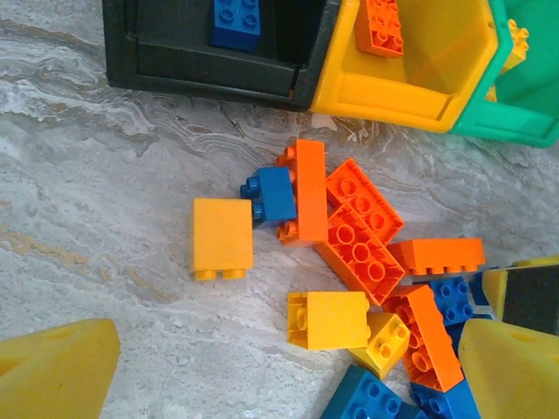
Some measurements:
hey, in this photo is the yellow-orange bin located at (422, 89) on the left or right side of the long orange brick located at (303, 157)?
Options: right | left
right
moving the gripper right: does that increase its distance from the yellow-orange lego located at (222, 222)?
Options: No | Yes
Yes
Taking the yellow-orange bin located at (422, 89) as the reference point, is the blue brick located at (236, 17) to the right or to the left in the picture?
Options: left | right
left
